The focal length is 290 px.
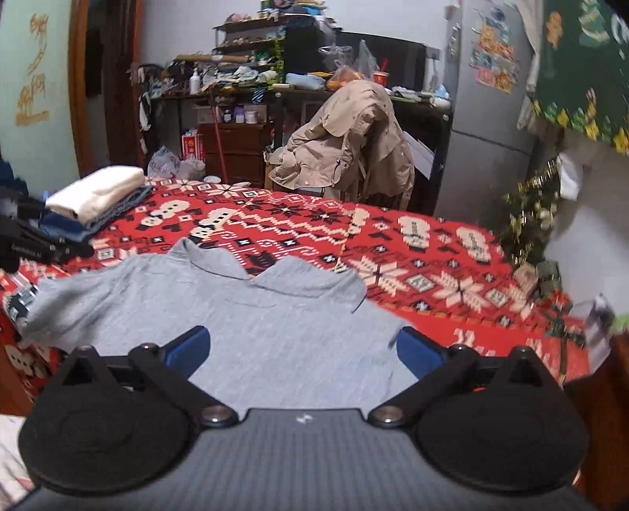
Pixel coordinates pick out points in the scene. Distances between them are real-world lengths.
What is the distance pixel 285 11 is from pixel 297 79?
69.4 centimetres

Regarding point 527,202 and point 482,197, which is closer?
point 527,202

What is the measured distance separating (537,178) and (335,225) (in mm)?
1207

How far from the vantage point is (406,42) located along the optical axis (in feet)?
4.903

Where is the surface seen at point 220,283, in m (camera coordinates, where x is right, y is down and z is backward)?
(-0.107, 0.034, -0.368)

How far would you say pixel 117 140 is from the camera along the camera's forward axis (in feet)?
8.003

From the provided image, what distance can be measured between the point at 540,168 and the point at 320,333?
5.175ft

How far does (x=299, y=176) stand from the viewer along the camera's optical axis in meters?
1.095

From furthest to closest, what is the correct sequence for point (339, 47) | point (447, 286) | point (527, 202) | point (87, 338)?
point (339, 47), point (527, 202), point (447, 286), point (87, 338)

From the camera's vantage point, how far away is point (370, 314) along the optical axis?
1.090ft

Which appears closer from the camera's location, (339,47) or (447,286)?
(447,286)

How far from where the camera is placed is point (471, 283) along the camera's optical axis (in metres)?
0.404

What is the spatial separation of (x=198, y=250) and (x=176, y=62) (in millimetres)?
2245

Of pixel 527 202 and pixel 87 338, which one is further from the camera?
pixel 527 202

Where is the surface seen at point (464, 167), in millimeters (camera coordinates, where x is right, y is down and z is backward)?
(878, -492, -1362)

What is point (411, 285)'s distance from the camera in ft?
1.298

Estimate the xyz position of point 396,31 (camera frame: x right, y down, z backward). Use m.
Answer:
(0.644, -1.561, -1.483)

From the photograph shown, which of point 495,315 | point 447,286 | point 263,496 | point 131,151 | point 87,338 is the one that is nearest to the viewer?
point 263,496

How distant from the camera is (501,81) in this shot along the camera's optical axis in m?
1.036

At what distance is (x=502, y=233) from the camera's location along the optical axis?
121.6 centimetres

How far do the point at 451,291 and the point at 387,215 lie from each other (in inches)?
10.01

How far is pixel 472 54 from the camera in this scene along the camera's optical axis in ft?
3.355

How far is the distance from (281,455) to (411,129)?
5.695ft
